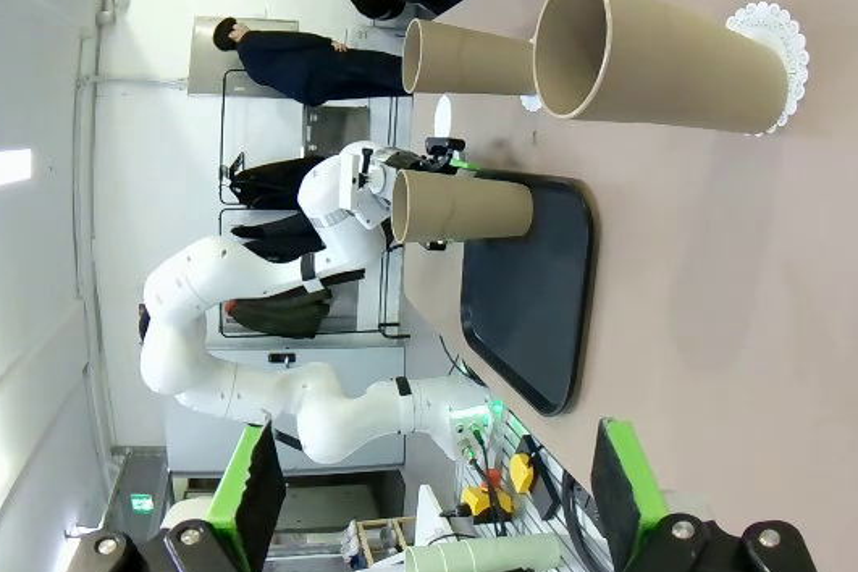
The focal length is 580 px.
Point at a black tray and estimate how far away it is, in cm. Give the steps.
Position in the image: (527, 286)
Edge pixels: (515, 388), (538, 176)
Size in the image = √((538 − 515)² + (388 − 176)²) = 213 px
Actual size ≈ 26.6 cm
Distance = focal length × actual size / size in the image = 580 × 26.6 / 213 = 72.4 cm
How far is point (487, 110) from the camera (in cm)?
83.5
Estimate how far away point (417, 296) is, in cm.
119.8
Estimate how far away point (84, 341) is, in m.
3.734
